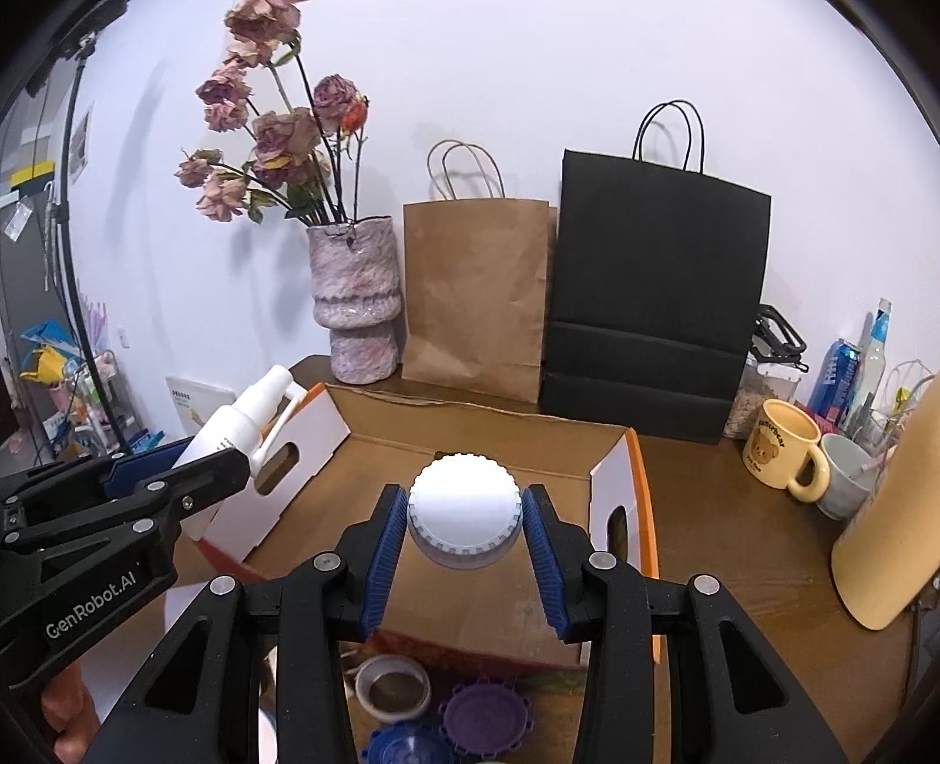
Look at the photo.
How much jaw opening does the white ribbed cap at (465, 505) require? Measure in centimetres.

3.6 centimetres

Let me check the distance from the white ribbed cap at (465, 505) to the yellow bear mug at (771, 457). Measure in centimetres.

40.8 centimetres

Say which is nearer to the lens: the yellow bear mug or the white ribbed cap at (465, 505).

the white ribbed cap

